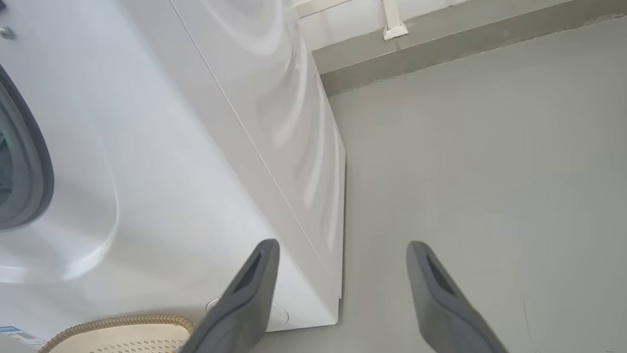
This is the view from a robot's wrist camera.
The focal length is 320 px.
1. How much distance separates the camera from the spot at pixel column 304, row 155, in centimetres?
Approx. 42.8 centimetres
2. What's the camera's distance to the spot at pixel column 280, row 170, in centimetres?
Approx. 34.0 centimetres
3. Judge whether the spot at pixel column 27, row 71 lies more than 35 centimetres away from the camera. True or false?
False
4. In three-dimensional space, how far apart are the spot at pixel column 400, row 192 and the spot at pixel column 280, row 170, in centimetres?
Approx. 30.4 centimetres
